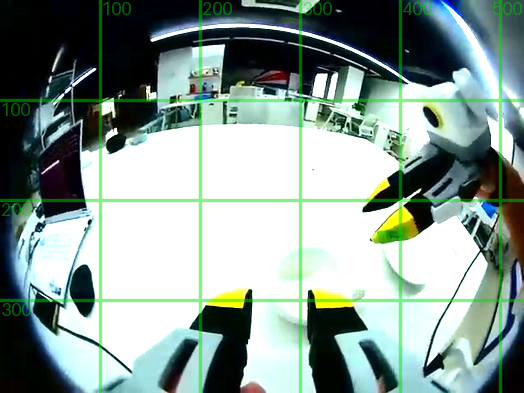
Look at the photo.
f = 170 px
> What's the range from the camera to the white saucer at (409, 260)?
Approximately 0.291 metres.
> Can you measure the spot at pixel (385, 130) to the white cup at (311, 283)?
Approximately 4.480 metres.
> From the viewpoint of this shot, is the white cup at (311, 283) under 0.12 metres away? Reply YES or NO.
NO.
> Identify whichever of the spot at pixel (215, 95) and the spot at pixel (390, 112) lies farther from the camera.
The spot at pixel (390, 112).
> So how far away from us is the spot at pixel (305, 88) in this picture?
Approximately 2.623 metres.
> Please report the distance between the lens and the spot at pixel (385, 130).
Approximately 3.212 metres.
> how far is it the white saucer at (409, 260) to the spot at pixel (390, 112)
Approximately 6.214 metres.
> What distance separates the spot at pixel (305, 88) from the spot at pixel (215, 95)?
Approximately 1.801 metres.
